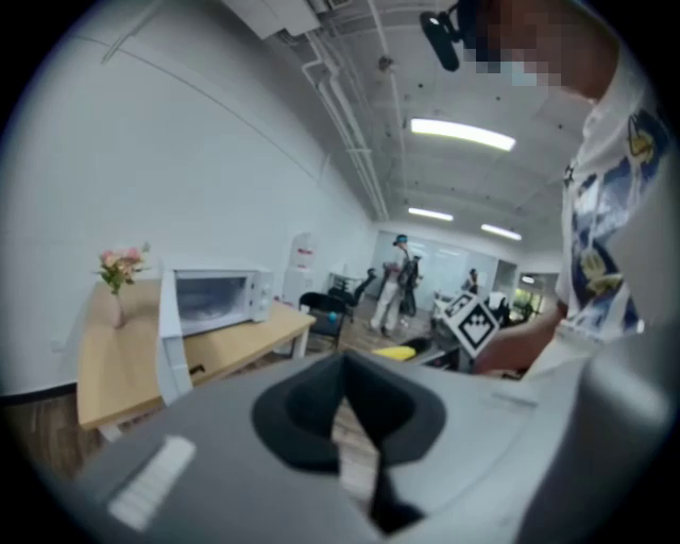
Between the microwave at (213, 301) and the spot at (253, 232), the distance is 3.4 ft.
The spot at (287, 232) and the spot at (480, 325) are 6.7 ft apart.
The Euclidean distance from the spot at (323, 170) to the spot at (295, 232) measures 3.7 ft.
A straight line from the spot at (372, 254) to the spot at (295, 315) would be 17.5 ft long.
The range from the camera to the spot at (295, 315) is 2.9 ft.
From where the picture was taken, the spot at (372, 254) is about 19.5 ft away.
